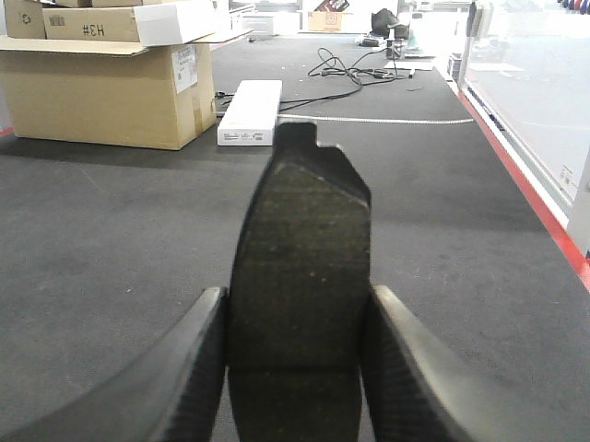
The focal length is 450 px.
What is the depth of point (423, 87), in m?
1.70
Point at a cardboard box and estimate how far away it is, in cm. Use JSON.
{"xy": [100, 87], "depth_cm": 105.6}
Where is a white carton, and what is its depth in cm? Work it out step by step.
Location: (251, 110)
Edges: (225, 113), (278, 113)
Span in pixels = 278 − 225 = 53 px
Real span ≈ 14.3 cm
Depth = focal length × real span / span in pixels = 450 × 14.3 / 53 = 121.4 cm
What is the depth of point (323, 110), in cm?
143.6
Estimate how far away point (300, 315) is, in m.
0.12
